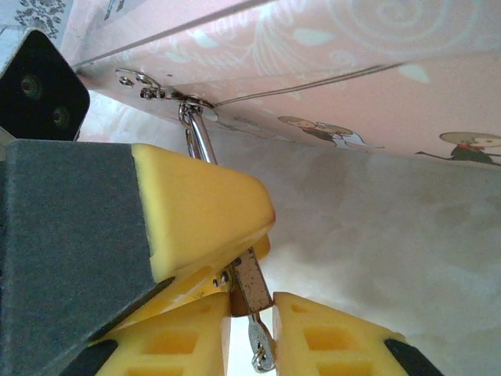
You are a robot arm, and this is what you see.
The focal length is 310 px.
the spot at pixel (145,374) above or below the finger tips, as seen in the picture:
below
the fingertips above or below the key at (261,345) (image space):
above
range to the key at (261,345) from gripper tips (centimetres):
1.1
